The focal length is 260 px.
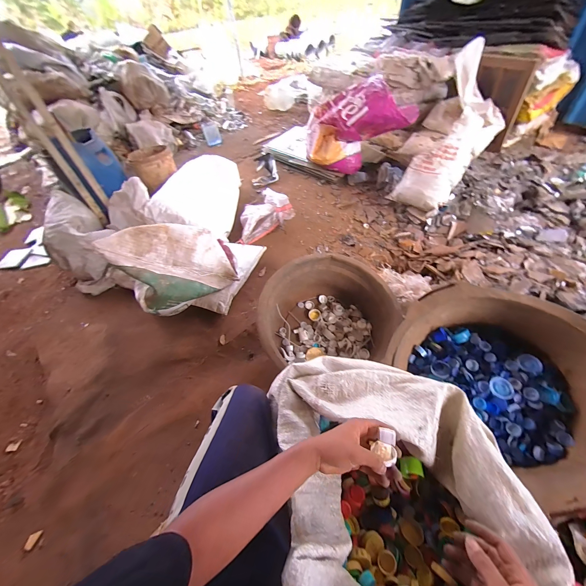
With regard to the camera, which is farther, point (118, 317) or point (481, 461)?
point (118, 317)

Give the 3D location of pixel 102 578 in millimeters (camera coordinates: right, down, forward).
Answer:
(-199, 299, 272)

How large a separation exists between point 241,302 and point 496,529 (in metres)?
1.145

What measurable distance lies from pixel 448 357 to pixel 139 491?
115.1 cm

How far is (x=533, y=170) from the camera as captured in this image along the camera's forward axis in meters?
1.647

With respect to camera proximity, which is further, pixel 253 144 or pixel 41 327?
pixel 253 144

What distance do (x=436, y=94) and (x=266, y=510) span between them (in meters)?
2.550

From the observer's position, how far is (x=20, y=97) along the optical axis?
43.92 inches

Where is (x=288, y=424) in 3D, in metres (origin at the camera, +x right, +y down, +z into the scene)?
(-0.010, 0.262, 0.520)

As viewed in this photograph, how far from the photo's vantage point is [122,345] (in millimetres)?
1233

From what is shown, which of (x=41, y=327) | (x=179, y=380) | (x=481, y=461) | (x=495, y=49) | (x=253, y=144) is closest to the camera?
(x=481, y=461)

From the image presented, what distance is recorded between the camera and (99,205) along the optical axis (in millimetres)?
1490

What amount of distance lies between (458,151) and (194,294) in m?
1.488

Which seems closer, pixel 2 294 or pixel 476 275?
pixel 476 275

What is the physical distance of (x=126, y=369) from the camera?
3.778ft

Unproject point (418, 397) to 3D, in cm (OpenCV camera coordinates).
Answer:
(24.0, 20.0, 50.0)

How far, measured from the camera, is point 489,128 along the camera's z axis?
5.469 feet

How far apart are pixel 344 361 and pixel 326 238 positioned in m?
1.078

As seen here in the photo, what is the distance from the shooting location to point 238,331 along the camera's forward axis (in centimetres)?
121.5

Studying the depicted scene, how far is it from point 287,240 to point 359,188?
70.6 centimetres

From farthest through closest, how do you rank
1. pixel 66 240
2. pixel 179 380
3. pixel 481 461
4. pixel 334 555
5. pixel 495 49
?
pixel 495 49
pixel 66 240
pixel 179 380
pixel 481 461
pixel 334 555

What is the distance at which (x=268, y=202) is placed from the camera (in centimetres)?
173.9

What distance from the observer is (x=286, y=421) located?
51.8 cm
